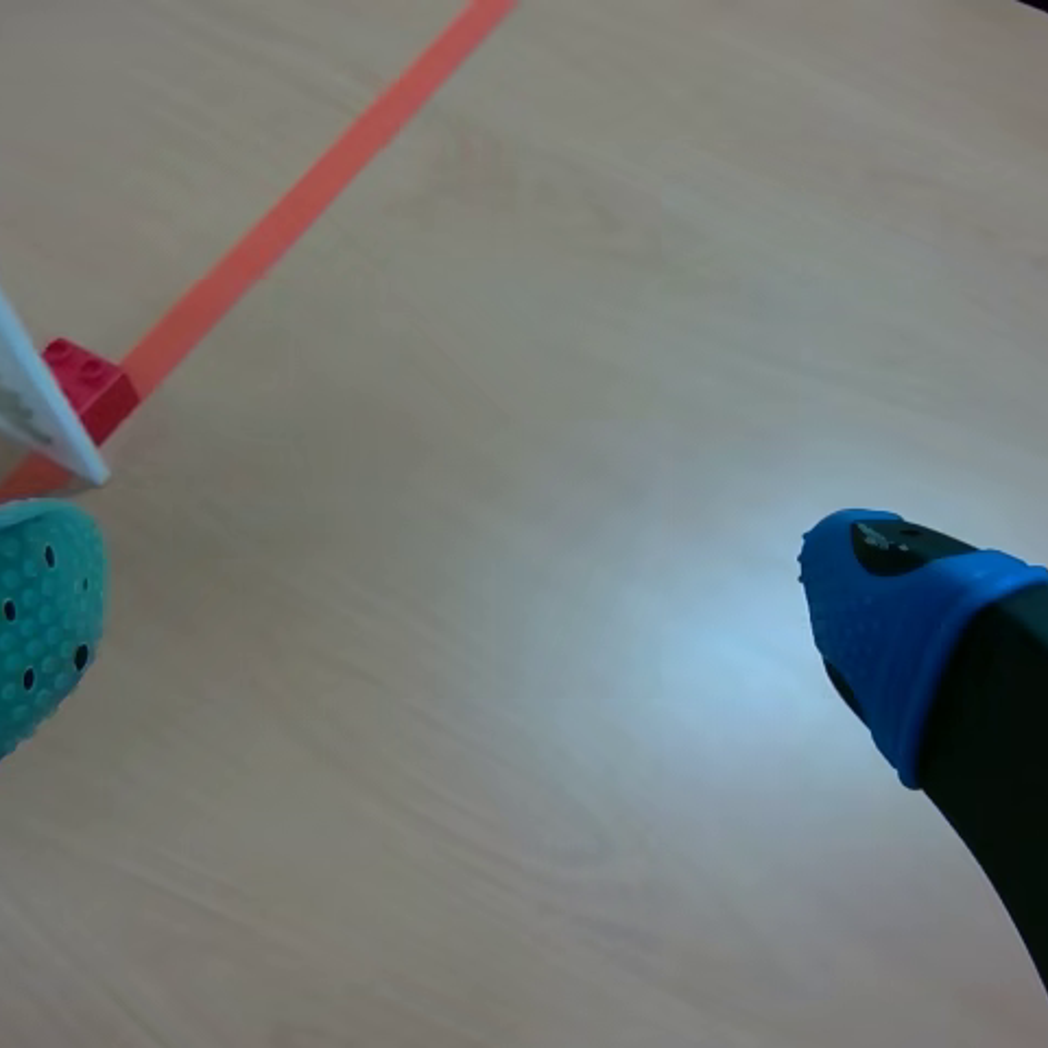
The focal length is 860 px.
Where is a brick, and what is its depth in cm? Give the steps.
Position in the image: (88, 389)
Edges: (66, 339), (120, 424)
Size in pixels = √((120 - 66)² + (424 - 339)²) = 101 px
True size ≈ 3.7 cm
Distance from the camera = focal length · true size / size in pixels = 860 · 3.7 / 101 = 31.5 cm
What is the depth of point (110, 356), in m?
0.344
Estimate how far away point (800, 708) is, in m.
0.307
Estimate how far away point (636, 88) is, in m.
0.432
